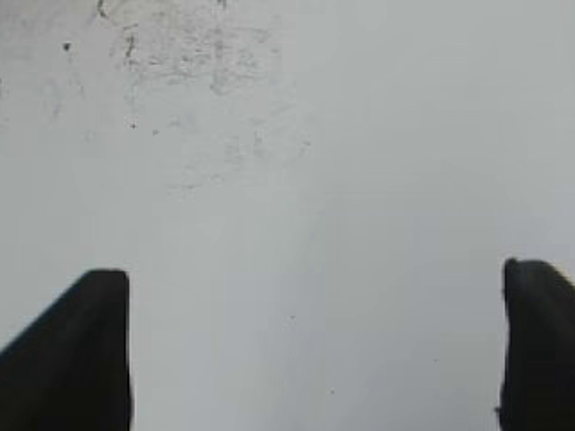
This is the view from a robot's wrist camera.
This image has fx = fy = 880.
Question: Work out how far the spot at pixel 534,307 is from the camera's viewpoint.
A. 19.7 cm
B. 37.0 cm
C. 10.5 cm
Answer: C. 10.5 cm

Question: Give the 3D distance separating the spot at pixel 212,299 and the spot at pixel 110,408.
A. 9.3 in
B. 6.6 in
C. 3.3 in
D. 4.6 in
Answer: A. 9.3 in

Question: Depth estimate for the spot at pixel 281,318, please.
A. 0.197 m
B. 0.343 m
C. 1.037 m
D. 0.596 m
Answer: B. 0.343 m

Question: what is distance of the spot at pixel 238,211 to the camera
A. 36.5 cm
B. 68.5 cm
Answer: A. 36.5 cm

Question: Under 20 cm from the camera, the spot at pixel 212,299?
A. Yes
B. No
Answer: B. No

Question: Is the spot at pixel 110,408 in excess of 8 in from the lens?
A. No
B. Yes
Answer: A. No

